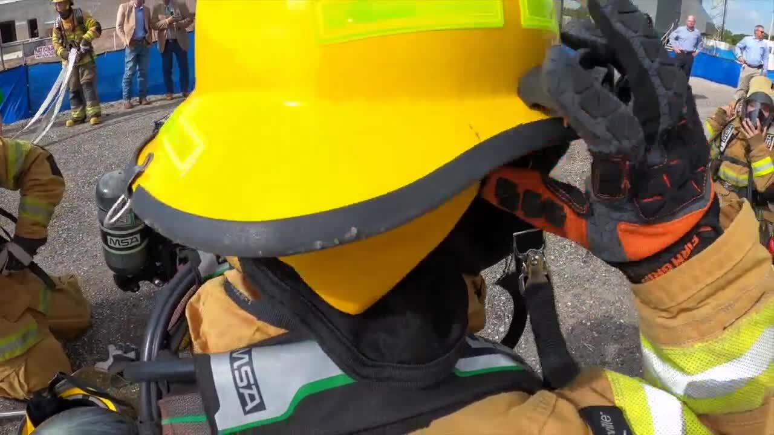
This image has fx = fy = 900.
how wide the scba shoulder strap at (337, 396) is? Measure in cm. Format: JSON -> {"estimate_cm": 8.1}
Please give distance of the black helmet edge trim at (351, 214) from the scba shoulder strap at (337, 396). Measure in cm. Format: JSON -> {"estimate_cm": 16.8}
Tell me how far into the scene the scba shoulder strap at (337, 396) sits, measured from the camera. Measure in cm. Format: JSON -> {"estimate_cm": 75.2}
